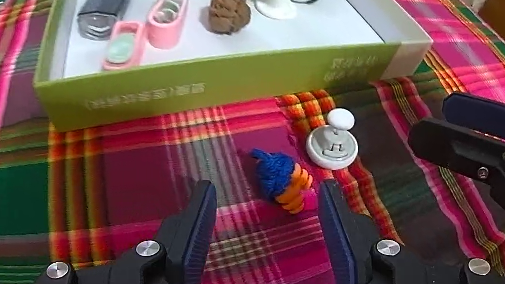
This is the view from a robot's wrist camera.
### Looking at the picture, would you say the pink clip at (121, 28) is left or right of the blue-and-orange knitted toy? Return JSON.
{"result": "left"}

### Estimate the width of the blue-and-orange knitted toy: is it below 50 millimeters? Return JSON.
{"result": true}

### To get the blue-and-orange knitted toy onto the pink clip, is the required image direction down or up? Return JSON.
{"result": "up"}

